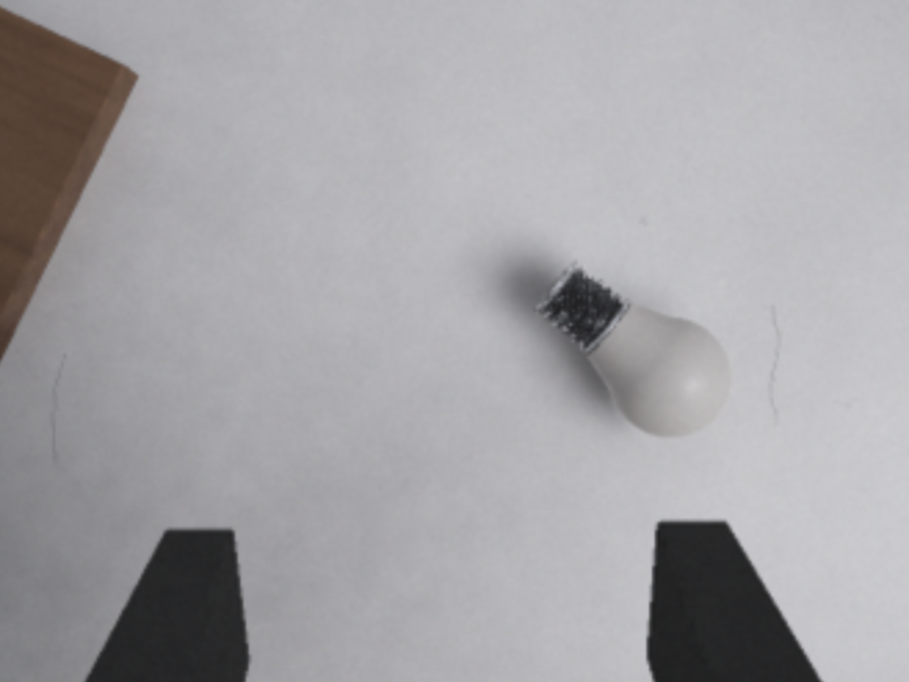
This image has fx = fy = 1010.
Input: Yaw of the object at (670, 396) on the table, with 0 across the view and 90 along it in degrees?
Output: 39°.
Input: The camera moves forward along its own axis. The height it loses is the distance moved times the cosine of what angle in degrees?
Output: 0°.
